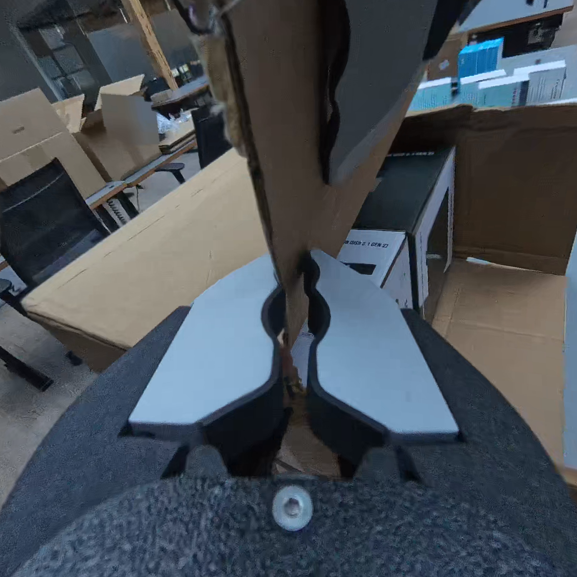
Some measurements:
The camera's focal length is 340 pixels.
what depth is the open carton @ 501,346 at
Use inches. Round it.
20
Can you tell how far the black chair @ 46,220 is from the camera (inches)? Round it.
63
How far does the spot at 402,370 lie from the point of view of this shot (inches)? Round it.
3
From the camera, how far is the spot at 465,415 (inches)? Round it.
3
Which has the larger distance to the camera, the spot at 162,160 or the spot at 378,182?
spot at 162,160
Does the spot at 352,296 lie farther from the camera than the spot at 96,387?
Yep.
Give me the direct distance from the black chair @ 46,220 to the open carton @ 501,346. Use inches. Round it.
73
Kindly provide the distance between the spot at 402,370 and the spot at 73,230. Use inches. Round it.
80
